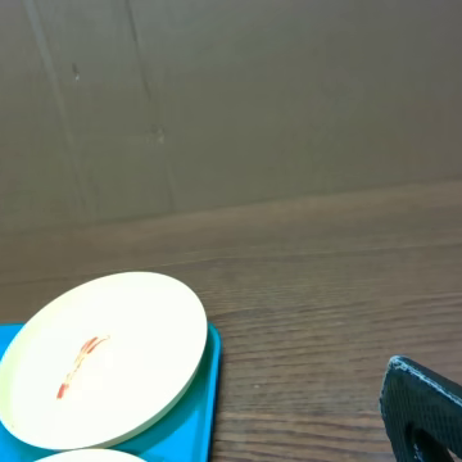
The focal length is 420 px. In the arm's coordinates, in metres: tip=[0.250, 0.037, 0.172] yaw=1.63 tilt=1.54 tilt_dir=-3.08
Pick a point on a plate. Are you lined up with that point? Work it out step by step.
Plate: at (103, 354)
Going straight down, the gripper lands: below the image
Gap right in the image ≈ -0.110 m
Gap up in the image ≈ 0.215 m
Image right, in the arm's axes = (cos(yaw), sin(yaw)) = (cos(1.63), sin(1.63)) = (-0.059, 0.998)
Image up, in the arm's axes = (-sin(yaw), cos(yaw)) = (-0.998, -0.059)
Move = gap right × image right + gap up × image up = -0.110 × (-0.059, 0.998) + 0.215 × (-0.998, -0.059) = (-0.208, -0.122) m
Target = tip + move = (0.250, 0.037) + (-0.208, -0.122) = (0.042, -0.085) m
Distance to move = √((-0.208)² + (-0.122)²) = 0.241 m
Lined up (within 0.02 m)? 0.241 ≥ 0.02, so no
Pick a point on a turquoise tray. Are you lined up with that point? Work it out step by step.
Turquoise tray: at (175, 440)
Going straight down, the gripper lands: below the image
Gap right in the image ≈ -0.044 m
Gap up in the image ≈ 0.123 m
Image right, in the arm's axes = (cos(yaw), sin(yaw)) = (cos(1.63), sin(1.63)) = (-0.059, 0.998)
Image up, in the arm's axes = (-sin(yaw), cos(yaw)) = (-0.998, -0.059)
Move = gap right × image right + gap up × image up = -0.044 × (-0.059, 0.998) + 0.123 × (-0.998, -0.059) = (-0.120, -0.051) m
Target = tip + move = (0.250, 0.037) + (-0.120, -0.051) = (0.130, -0.014) m
Distance to move = √((-0.120)² + (-0.051)²) = 0.130 m
Lined up (within 0.02 m)? 0.130 ≥ 0.02, so no
